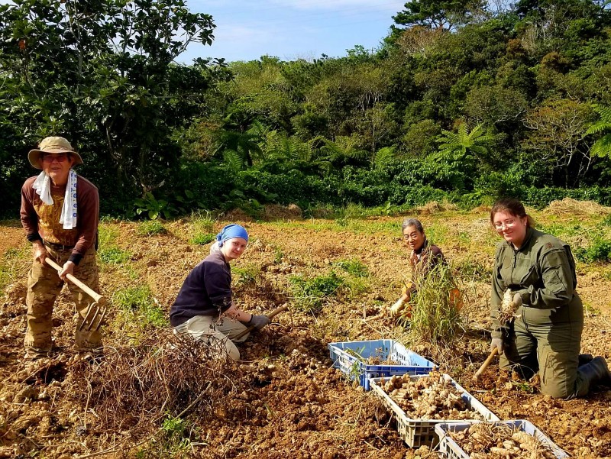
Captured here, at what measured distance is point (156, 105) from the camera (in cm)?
1053

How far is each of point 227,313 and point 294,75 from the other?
23717 millimetres

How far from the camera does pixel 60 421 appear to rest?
3.36 m

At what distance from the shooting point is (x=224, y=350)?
384cm

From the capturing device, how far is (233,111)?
62.8 feet

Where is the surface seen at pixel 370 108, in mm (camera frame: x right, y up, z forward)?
(2946, 5543, 24609)

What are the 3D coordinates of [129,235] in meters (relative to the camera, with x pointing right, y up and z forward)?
(-2.77, -0.10, 8.48)

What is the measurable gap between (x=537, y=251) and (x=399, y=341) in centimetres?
127

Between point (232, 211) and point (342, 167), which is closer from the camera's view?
point (232, 211)

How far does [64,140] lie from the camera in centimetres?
397

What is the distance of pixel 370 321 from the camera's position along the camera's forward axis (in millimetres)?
5023

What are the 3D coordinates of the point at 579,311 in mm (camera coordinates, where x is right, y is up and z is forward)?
(1920, -579, 3781)

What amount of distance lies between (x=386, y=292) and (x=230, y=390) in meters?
2.67

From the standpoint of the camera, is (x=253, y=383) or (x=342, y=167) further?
(x=342, y=167)

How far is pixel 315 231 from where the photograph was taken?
980 centimetres

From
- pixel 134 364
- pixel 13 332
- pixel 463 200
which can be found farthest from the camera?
pixel 463 200

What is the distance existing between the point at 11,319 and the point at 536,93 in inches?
882

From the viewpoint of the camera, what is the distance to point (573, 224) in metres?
11.6

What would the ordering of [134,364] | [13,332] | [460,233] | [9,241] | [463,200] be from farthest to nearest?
[463,200]
[460,233]
[9,241]
[13,332]
[134,364]

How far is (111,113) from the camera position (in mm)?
10117

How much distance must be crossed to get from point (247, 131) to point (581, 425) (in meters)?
16.2

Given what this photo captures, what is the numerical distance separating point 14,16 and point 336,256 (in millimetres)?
7522

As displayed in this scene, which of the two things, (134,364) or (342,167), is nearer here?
(134,364)
